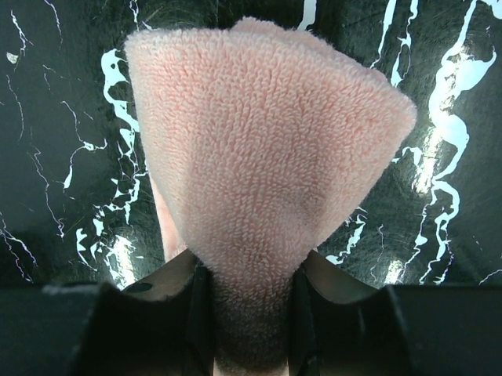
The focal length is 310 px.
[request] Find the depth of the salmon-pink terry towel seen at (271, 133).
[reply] 7.9 centimetres.
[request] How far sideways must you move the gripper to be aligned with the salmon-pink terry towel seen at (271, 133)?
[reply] About 0.6 centimetres to the right.
